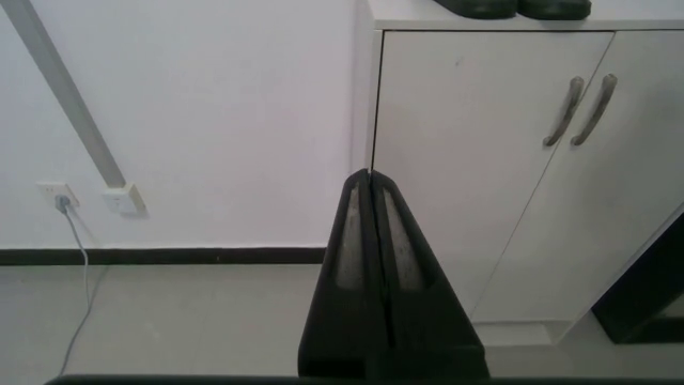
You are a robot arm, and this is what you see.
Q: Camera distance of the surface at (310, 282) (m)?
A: About 0.801 m from the camera.
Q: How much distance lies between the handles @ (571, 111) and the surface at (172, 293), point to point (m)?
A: About 0.805 m, straight-line.
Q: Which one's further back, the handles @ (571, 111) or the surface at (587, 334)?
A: The surface at (587, 334) is the more distant one.
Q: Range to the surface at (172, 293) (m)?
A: Somewhere near 0.779 m.
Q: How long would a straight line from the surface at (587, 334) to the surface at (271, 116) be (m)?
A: Estimated: 0.797 m.
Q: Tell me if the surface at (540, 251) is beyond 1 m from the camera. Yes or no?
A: No
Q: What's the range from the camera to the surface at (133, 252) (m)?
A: Its depth is about 0.798 m.
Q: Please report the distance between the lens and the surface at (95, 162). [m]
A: I'd estimate 0.623 m.
